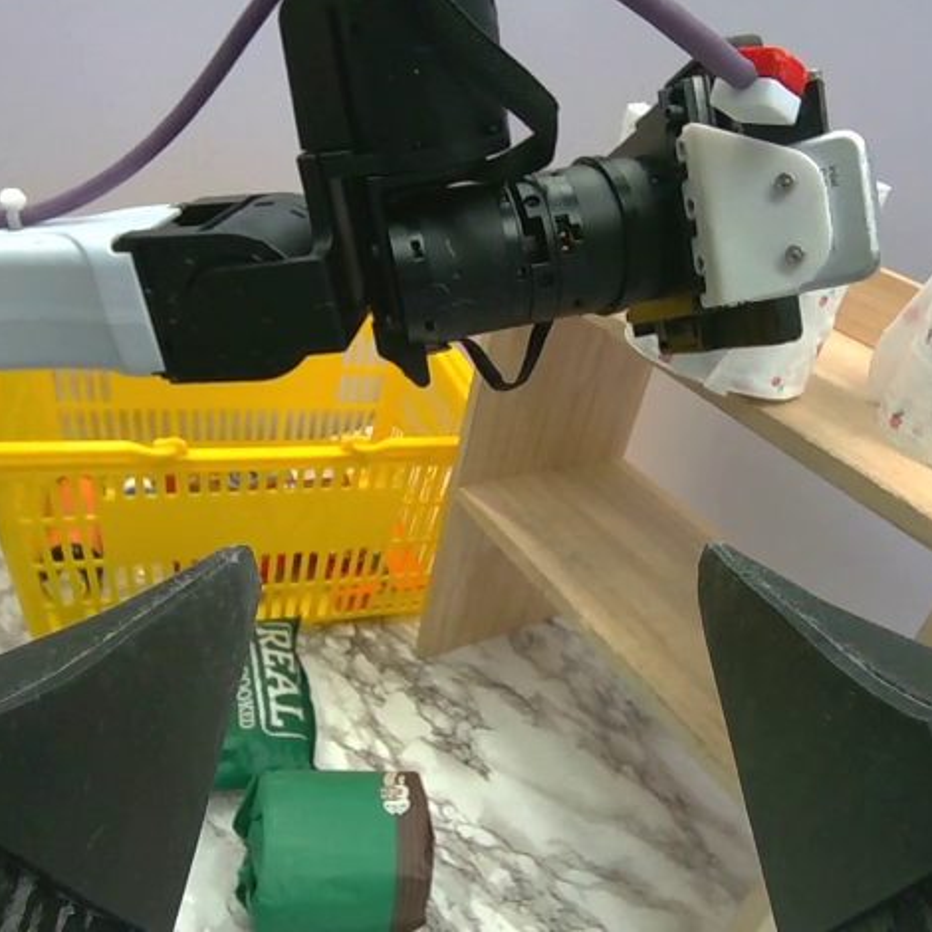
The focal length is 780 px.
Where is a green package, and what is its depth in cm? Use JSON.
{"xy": [338, 861], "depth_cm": 49.2}
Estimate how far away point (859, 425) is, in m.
0.428
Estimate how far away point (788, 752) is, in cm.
10.2
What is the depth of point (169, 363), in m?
0.290
